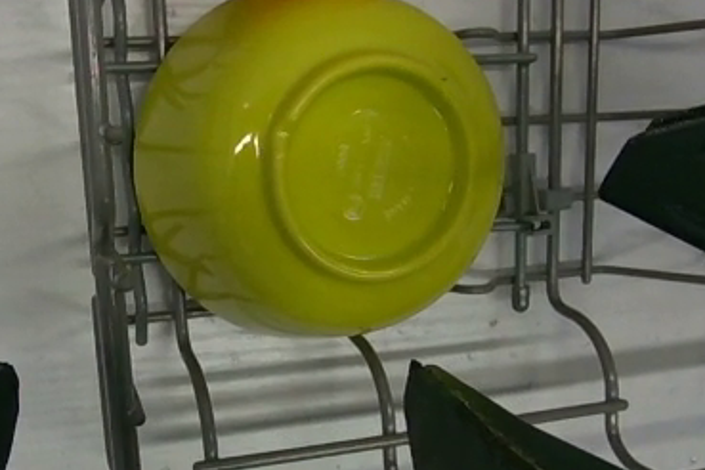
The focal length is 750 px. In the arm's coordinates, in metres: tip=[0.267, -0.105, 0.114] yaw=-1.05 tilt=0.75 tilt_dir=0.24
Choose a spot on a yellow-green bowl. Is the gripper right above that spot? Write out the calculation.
Yellow-green bowl: pixel (320, 157)
Spot straight below the gripper: (141, 321)
Error right in the image ≈ 0.040 m
Error up in the image ≈ 0.051 m
Image right, in the arm's axes = (cos(yaw), sin(yaw)) = (cos(-1.05), sin(-1.05)) = (0.498, -0.867)
Image up, in the arm's axes = (-sin(yaw), cos(yaw)) = (0.867, 0.498)
Move = error right * image right + error up * image up = 0.040 * (0.498, -0.867) + 0.051 * (0.867, 0.498) = (0.064, -0.009) m
Target = tip + move = (0.267, -0.105) + (0.064, -0.009) = (0.331, -0.114) m
Length of the move = sqrt(0.064^2 + (-0.009)^2) = 0.065 m
Lined up (within 0.02 m)? 0.065 >= 0.02, so no
